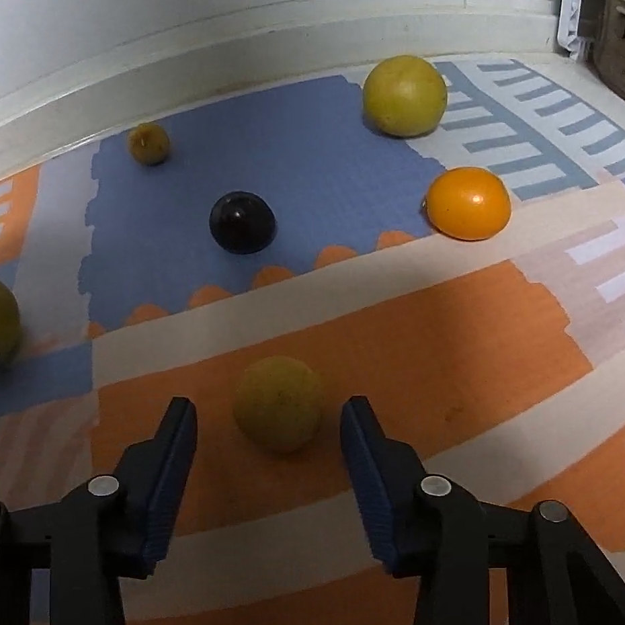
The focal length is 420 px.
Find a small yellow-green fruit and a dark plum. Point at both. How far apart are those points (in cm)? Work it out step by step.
Small yellow-green fruit: at (277, 404), depth ≈ 11.3 cm
Dark plum: at (241, 222), depth ≈ 16.9 cm
Offset in the image plane ≈ 6.2 cm
Depth offset = 16.9 - 11.3 = 5.6 cm
Distance = √(offset in the image plane² + depth offset²) = √(6.2² + 5.6²) = 8.4 cm
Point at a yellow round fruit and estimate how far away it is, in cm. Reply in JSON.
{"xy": [406, 95], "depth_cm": 19.6}
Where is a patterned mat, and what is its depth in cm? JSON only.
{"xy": [363, 305], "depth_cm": 15.5}
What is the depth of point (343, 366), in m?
0.140
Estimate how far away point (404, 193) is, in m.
0.192
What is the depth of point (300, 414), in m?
0.113
